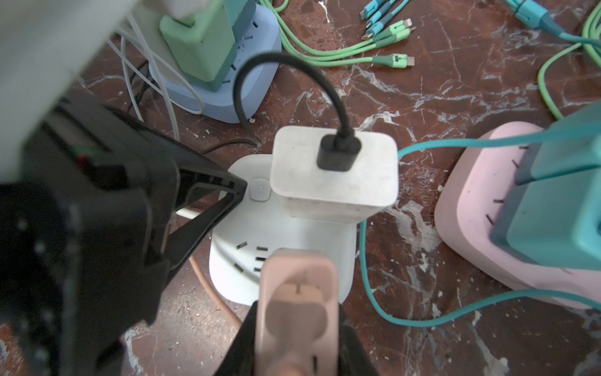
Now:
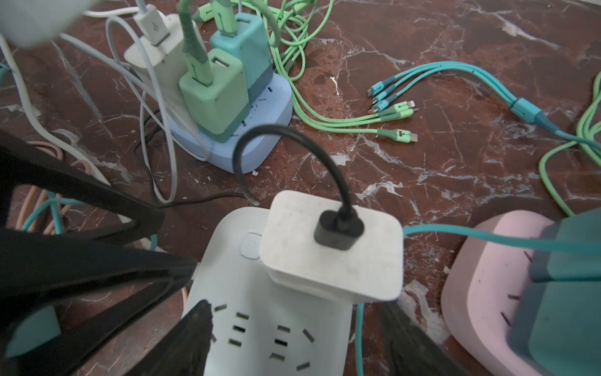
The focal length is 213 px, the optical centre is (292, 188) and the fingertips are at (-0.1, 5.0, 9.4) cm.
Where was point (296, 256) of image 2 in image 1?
[303, 183]
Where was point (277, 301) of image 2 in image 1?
[290, 232]
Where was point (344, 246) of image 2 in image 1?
[345, 166]
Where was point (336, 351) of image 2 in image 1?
[345, 263]
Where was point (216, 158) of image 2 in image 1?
[212, 108]
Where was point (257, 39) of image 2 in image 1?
out of view
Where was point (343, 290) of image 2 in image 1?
[346, 204]
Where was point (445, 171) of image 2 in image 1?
[442, 93]
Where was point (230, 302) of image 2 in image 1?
[250, 240]
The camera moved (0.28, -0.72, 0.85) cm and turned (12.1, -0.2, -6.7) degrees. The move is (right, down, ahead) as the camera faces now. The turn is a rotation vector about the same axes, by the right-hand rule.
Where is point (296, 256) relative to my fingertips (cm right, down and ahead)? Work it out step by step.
Same point in image 1: (303, 183)
Lens distortion: small, but non-square pixels can throw off triangulation
Depth: about 8.1 cm
Right of the camera: about 0.2 cm
Down from the camera: about 2.4 cm
From the fingertips = (right, down, depth) - fingertips = (0.2, 2.4, 8.1) - (-0.1, 5.0, 9.4) = (0.3, -2.6, -1.3) cm
If I closed now, would that point be between the fingertips? no
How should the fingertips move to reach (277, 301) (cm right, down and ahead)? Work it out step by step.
Same point in image 1: (290, 232)
Lens distortion: small, but non-square pixels can throw off triangulation
Depth: about 12.7 cm
Right of the camera: about -0.9 cm
Down from the camera: about 6.3 cm
From the fingertips = (right, down, depth) - fingertips = (-0.9, 6.3, 12.7) - (-0.1, 5.0, 9.4) = (-0.8, 1.3, 3.3) cm
If I closed now, would that point be between the fingertips? no
